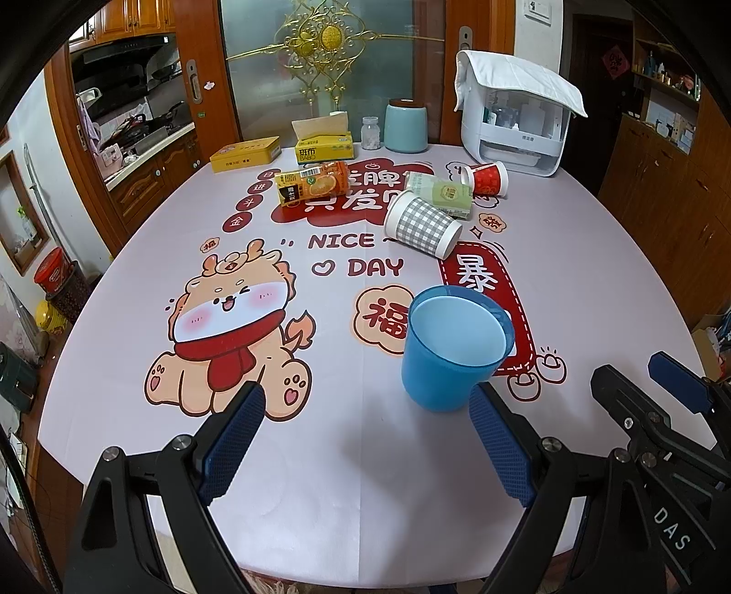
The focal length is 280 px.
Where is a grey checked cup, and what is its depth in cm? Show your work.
Pixel: (423, 224)
Edge pixels: (409, 247), (432, 205)
Apparent size = √((432 - 409)² + (247 - 205)²) = 48 px
True size ≈ 6.2 cm
Distance from the camera = focal length × true size / apparent size = 280 × 6.2 / 48 = 36.2 cm
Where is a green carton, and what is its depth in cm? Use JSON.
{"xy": [441, 194], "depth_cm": 38.8}
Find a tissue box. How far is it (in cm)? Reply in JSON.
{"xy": [325, 146], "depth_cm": 56.4}
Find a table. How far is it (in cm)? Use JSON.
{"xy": [594, 256], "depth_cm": 37.5}
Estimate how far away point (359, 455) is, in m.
0.215
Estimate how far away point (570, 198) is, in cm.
51.0
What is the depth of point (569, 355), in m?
0.262
